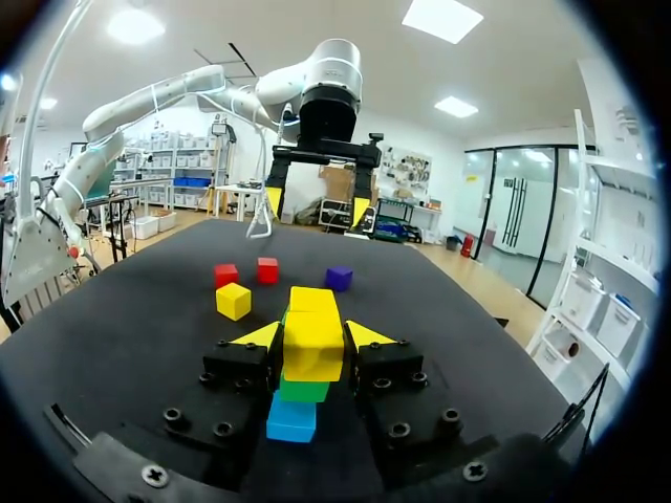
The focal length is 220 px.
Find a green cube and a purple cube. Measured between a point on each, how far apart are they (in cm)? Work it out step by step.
Green cube: at (291, 392), depth ≈ 11.3 cm
Purple cube: at (339, 277), depth ≈ 34.0 cm
Offset across the image ≈ 6.1 cm
Depth offset = 34.0 - 11.3 = 22.7 cm
Distance = √(offset across the image² + depth offset²) = √(6.1² + 22.7²) = 23.5 cm
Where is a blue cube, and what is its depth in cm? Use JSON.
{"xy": [291, 419], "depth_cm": 10.3}
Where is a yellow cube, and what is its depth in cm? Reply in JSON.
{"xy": [234, 298], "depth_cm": 22.5}
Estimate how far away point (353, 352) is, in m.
0.08
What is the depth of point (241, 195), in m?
2.67
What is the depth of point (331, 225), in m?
3.83
